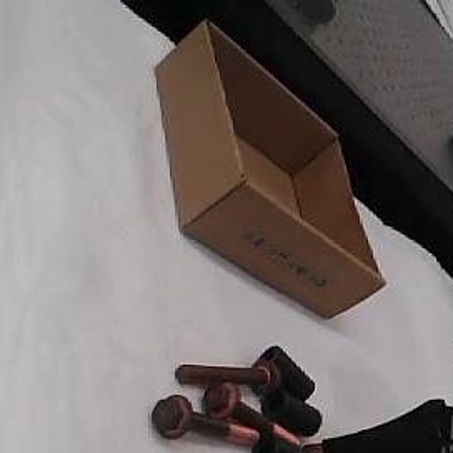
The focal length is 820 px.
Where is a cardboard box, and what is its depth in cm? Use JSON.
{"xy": [258, 165], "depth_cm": 59.0}
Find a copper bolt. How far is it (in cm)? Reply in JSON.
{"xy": [174, 415], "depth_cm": 35.5}
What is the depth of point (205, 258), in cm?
46.4
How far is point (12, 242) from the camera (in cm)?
34.6
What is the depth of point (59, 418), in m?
0.318
